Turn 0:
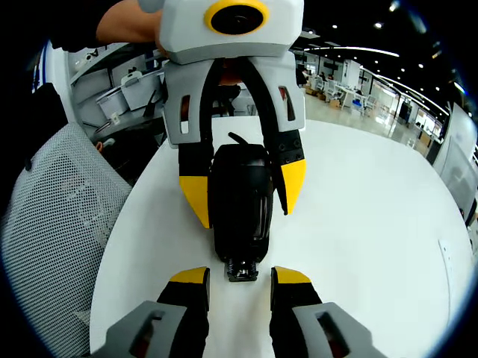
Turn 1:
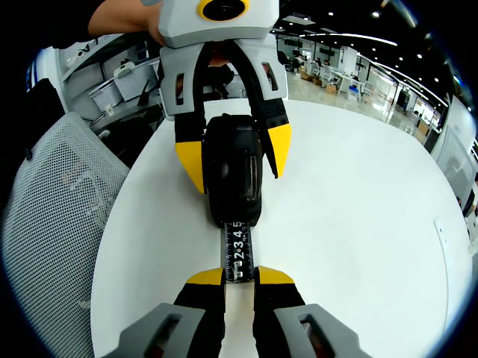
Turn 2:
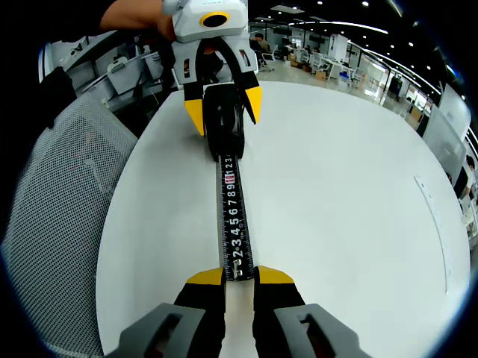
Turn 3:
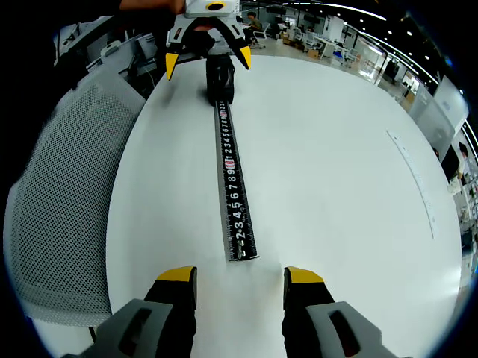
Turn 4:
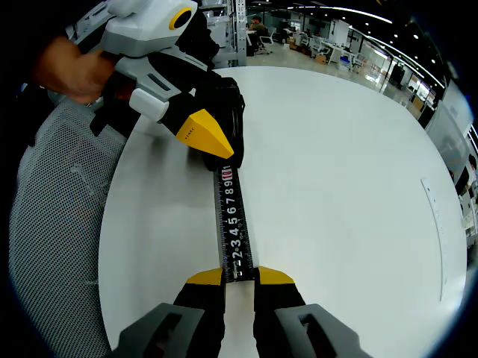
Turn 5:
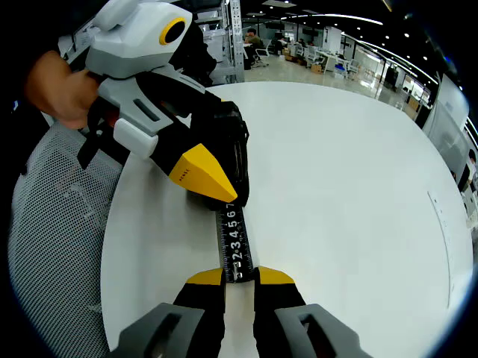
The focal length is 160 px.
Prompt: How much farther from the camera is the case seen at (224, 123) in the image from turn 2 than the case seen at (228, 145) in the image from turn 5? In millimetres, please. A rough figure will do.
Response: 50 millimeters

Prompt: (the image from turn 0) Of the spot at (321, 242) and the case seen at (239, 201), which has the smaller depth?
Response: the case seen at (239, 201)

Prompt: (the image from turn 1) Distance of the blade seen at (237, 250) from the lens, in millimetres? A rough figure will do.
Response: 123 millimeters

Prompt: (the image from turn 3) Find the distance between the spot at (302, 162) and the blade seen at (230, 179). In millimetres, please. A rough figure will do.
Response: 96 millimeters

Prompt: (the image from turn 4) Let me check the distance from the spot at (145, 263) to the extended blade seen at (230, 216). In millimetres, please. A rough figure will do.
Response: 104 millimeters

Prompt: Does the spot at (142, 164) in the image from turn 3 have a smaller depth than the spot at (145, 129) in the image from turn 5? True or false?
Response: false

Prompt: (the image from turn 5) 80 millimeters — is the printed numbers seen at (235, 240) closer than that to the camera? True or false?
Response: false

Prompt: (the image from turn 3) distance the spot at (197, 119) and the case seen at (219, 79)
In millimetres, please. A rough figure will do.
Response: 81 millimeters

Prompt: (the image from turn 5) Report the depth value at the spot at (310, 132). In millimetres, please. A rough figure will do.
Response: 235 millimeters

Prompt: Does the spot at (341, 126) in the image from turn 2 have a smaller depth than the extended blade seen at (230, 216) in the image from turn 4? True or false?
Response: false

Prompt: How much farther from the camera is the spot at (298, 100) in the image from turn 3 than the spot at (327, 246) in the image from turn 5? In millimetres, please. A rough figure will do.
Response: 121 millimeters

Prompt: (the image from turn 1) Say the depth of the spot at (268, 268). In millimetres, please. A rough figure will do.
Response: 95 millimeters

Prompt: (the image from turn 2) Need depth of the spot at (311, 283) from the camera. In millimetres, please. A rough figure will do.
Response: 115 millimeters

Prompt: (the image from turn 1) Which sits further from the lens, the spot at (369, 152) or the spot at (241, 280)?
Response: the spot at (369, 152)

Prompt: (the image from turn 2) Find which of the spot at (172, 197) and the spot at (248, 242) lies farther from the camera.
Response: the spot at (172, 197)

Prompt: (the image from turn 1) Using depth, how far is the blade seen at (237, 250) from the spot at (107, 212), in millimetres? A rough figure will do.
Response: 217 millimeters

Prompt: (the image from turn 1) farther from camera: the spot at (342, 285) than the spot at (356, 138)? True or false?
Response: false

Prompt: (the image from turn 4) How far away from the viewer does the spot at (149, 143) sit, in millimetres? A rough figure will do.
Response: 212 millimeters

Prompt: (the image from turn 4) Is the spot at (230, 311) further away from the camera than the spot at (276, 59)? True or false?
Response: false

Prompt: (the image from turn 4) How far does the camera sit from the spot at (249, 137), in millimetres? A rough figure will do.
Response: 200 millimeters

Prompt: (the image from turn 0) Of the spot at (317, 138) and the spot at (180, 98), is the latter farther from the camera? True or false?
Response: false

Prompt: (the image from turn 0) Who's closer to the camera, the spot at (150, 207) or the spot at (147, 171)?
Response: the spot at (150, 207)

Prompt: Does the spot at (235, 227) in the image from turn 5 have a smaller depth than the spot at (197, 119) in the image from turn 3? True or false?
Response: true

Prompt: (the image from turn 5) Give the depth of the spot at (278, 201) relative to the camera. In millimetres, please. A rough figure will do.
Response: 164 millimeters

